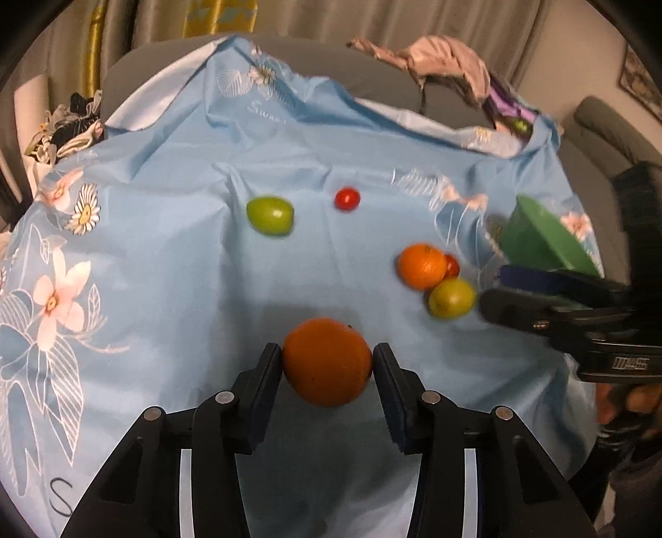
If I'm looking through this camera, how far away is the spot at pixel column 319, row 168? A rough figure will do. 10in
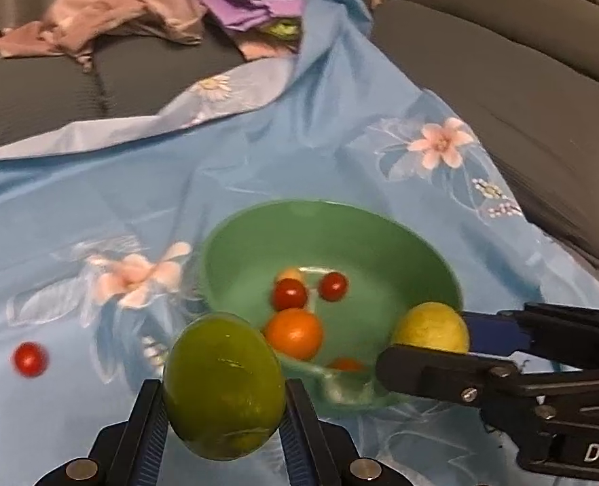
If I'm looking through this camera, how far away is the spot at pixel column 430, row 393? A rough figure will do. 5in
